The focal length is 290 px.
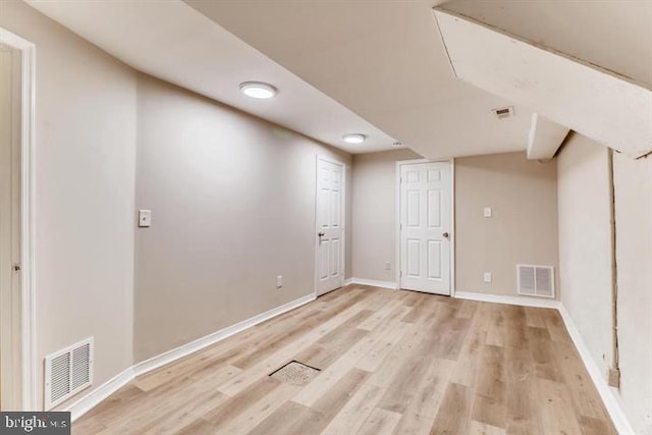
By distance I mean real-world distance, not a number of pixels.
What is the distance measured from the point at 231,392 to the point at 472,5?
2.41m

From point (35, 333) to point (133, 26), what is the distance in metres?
1.73

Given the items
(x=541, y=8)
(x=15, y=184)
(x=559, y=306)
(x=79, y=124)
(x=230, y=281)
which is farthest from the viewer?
(x=559, y=306)

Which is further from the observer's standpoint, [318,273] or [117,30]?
[318,273]

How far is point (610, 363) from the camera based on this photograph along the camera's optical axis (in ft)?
5.76

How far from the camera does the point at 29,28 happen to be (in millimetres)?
1482

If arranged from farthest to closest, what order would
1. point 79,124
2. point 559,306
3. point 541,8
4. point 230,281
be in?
point 559,306
point 230,281
point 79,124
point 541,8

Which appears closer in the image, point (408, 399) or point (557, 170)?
point (408, 399)

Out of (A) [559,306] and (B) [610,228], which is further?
(A) [559,306]

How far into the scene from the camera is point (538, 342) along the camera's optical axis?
2.68 metres

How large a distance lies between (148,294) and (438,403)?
217 centimetres

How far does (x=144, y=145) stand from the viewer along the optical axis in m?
2.16

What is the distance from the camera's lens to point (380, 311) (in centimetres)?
360

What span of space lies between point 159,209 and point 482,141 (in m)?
3.41

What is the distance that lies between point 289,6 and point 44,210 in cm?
164

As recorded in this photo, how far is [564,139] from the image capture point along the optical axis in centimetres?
291

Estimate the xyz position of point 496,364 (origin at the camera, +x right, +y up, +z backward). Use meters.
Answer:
(1.36, -1.17, -2.30)

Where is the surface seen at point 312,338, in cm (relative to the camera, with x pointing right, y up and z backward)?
(-13, -117, -278)

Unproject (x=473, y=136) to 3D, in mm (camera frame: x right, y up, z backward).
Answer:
(1597, 884, -3129)

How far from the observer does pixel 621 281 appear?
5.37 feet

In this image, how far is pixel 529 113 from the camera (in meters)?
2.42

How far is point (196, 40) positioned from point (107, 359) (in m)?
2.11

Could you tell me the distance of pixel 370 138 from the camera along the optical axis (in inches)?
158
